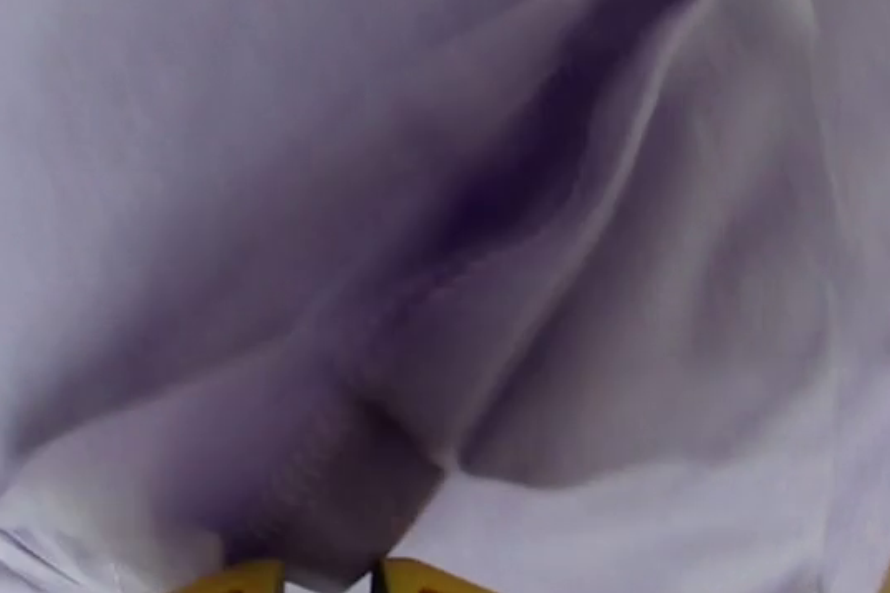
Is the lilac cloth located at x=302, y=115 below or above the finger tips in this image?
The lilac cloth located at x=302, y=115 appears above the finger tips in the image.
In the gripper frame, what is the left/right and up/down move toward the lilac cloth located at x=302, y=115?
Depth aside, aligning with the lilac cloth needs a move of 1.0 cm left and 5.0 cm up.
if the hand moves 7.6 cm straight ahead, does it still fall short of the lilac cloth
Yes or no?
no
